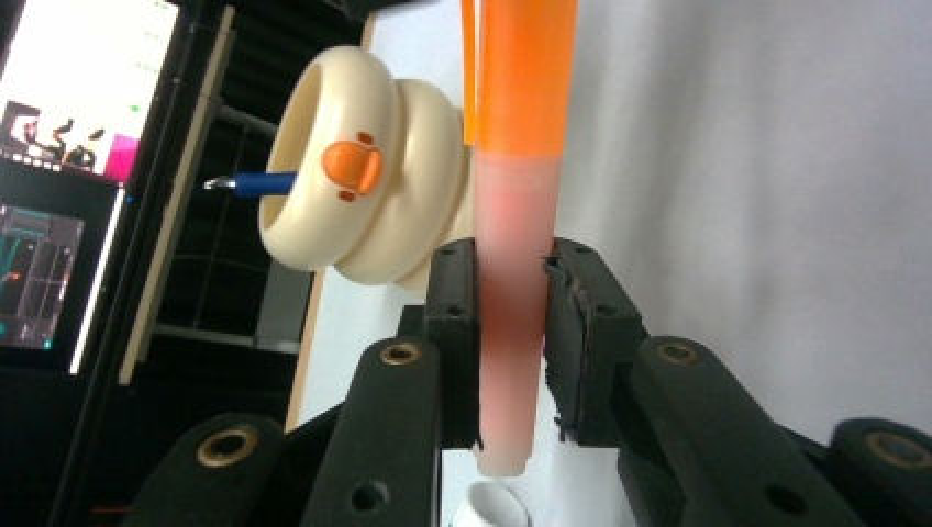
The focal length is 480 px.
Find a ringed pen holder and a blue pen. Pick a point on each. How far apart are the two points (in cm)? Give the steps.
Ringed pen holder: pixel (376, 203), depth ≈ 19.0 cm
Blue pen: pixel (251, 183), depth ≈ 22.8 cm
Offset across the image ≈ 6.9 cm
Depth offset = 22.8 - 19.0 = 3.8 cm
Distance = √(offset across the image² + depth offset²) = √(6.9² + 3.8²) = 7.9 cm
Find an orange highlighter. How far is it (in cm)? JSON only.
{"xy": [515, 104], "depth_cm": 8.1}
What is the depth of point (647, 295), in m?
0.16
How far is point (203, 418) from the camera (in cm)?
154.5
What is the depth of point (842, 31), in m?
0.13
